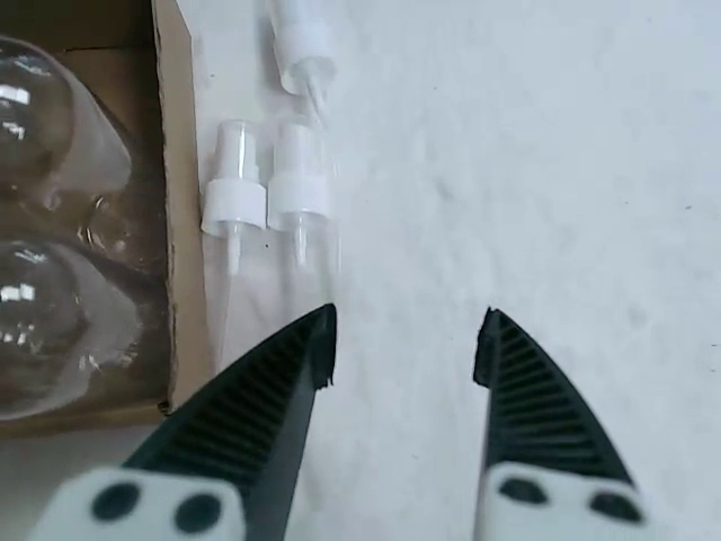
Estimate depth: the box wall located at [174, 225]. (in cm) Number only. 16.1
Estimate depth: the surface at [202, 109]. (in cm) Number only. 21.7
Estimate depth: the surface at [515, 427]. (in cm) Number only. 9.3
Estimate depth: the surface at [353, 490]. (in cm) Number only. 19.1
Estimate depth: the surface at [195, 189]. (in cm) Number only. 20.0
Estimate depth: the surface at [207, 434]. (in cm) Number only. 9.1
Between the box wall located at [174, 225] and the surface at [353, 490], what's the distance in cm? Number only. 11.6
